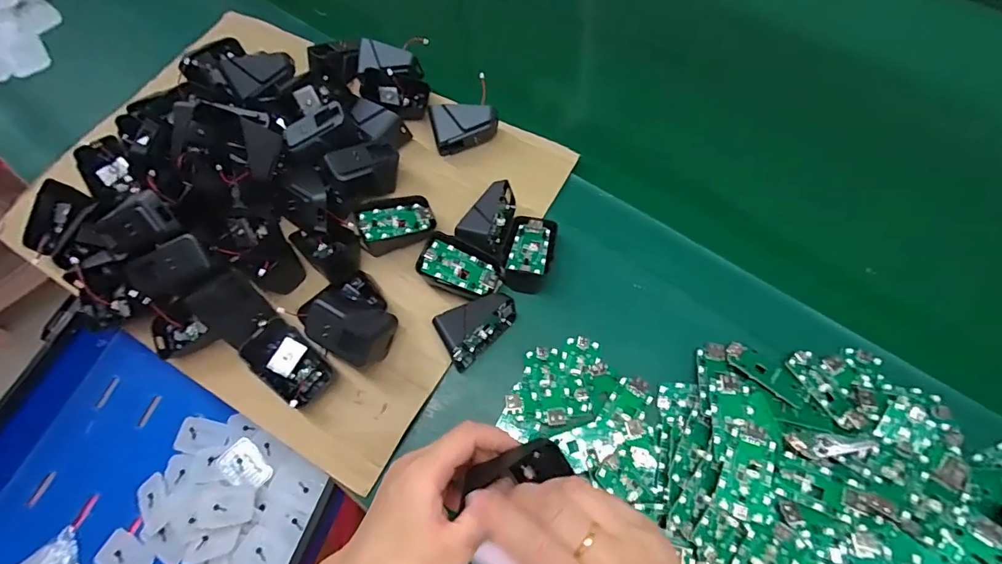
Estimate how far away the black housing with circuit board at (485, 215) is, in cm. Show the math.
Endpoints: (507, 180), (471, 244)
Physical size ≈ 6.8 cm
Size in pixels = √((507 − 471)² + (244 − 180)²) = 73 px
Focal length ≈ 460 px
Distance from the camera = focal length × physical size / size in pixels = 460 × 6.8 / 73 = 42.8 cm
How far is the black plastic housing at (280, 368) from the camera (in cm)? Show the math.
Endpoints: (256, 330), (320, 395)
Physical size ≈ 7.3 cm
Size in pixels = √((320 − 256)² + (395 − 330)²) = 91 px
Distance from the camera = focal length × physical size / size in pixels = 460 × 7.3 / 91 = 36.9 cm
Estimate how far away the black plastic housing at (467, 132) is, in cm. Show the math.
Endpoints: (430, 123), (497, 123)
Physical size ≈ 6.8 cm
Size in pixels = 497 − 430 = 67 px
Distance from the camera = focal length × physical size / size in pixels = 460 × 6.8 / 67 = 46.7 cm
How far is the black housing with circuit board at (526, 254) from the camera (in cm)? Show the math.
Endpoints: (534, 217), (521, 292)
Physical size ≈ 6.9 cm
Size in pixels = √((534 − 521)² + (292 − 217)²) = 76 px
Distance from the camera = focal length × physical size / size in pixels = 460 × 6.9 / 76 = 41.8 cm
